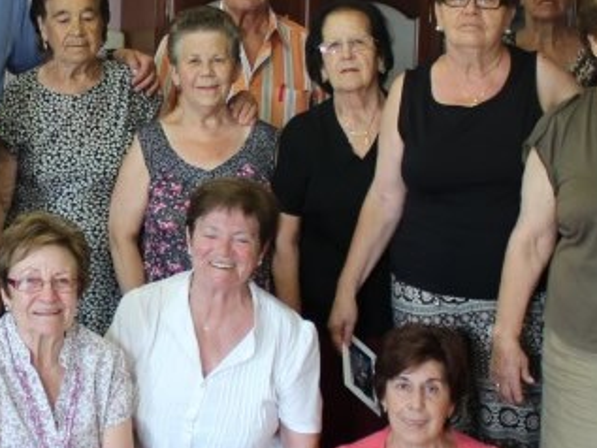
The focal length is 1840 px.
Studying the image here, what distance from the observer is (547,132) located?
3.65 meters

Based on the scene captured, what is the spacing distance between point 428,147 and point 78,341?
808 millimetres

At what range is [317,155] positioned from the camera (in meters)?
3.93

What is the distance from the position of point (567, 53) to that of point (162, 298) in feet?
4.05

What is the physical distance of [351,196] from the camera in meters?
3.93

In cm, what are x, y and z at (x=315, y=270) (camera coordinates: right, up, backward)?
(3, -10, -402)

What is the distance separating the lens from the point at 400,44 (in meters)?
6.67

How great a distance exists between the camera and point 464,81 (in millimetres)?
3809

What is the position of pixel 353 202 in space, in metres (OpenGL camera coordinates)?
(0.11, 0.05, -3.93)

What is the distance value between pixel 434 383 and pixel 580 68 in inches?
41.2

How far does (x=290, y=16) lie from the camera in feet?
21.4

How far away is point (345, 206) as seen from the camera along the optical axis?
393cm

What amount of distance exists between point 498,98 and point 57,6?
93 cm

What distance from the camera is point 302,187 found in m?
3.93

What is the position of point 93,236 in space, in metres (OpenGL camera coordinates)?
(-0.44, -0.03, -3.95)

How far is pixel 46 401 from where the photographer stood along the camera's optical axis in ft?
11.5
